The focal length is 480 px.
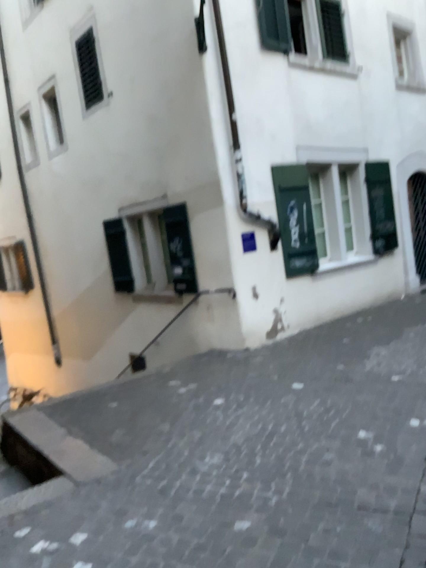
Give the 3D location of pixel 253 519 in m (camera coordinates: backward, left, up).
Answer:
(-2.65, -0.23, -1.34)

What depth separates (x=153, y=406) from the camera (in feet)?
16.0

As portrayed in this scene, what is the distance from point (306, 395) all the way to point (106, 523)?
241 cm

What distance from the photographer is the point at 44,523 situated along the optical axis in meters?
2.88

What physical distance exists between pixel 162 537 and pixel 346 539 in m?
0.96

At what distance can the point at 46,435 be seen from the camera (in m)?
4.49

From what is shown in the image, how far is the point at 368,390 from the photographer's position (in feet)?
15.0

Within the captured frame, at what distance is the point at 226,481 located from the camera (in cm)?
312

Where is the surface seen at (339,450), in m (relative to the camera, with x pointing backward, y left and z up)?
(-3.42, -0.91, -1.23)

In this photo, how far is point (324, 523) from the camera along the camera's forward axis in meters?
2.54

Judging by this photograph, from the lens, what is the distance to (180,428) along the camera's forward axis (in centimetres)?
417

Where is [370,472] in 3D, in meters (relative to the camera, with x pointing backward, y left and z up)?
(-3.07, -1.02, -1.25)

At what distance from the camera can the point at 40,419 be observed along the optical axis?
4973 mm

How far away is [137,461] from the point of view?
3.63 m
